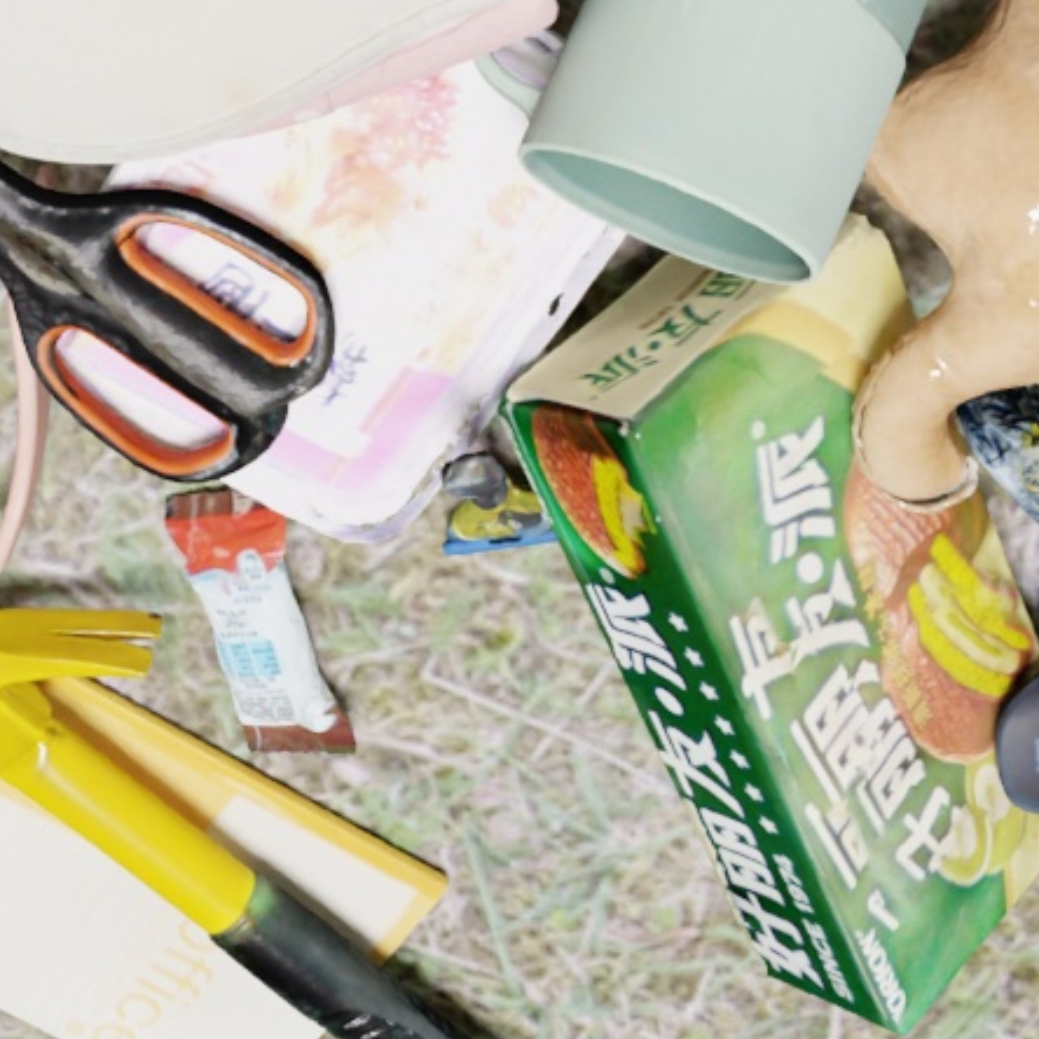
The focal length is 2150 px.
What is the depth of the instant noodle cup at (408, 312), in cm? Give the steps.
Endpoints: (163, 188), (541, 43)
Real size: about 12.2 cm
Size in pixels = sqrt((541 - 163)^2 + (188 - 43)^2) = 405 px
Distance from the camera = focal length * real size / size in pixels = 2150 * 12.2 / 405 = 64.8 cm
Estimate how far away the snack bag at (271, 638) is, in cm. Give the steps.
Endpoints: (213, 488), (313, 751)
Real size: about 9.5 cm
Size in pixels = sqrt((313 - 213)^2 + (751 - 488)^2) = 281 px
Distance from the camera = focal length * real size / size in pixels = 2150 * 9.5 / 281 = 72.7 cm
